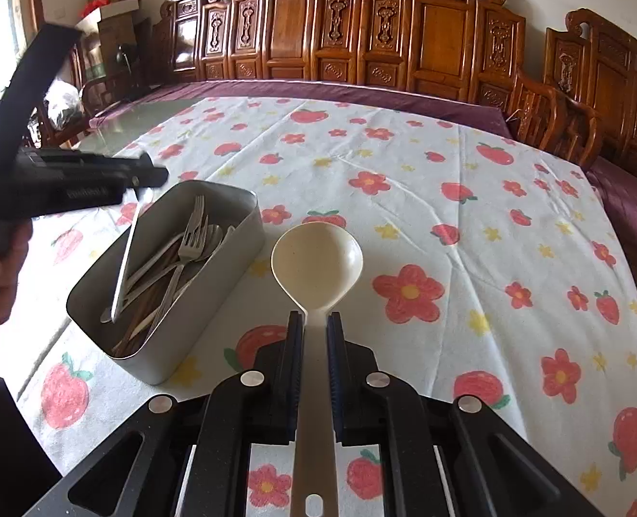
the purple-cushioned bench near [364, 44] or the box near [201, 309] in front	The box
the spot at pixel [257, 9] depth	1.067 m
the cream plastic ladle near [316, 261]–the purple-cushioned bench near [364, 44] distance	1.259 m
the cream plastic ladle near [316, 261] distance to camera	0.171 m
estimated depth of the spot at pixel [327, 399]	0.098 m
straight-line distance the box near [201, 309] to the spot at pixel [364, 89]	1.129 m
straight-line distance the spot at pixel [95, 277] to the spot at pixel [131, 42]	2.055 m
depth of the spot at pixel [131, 42]	1.270 m
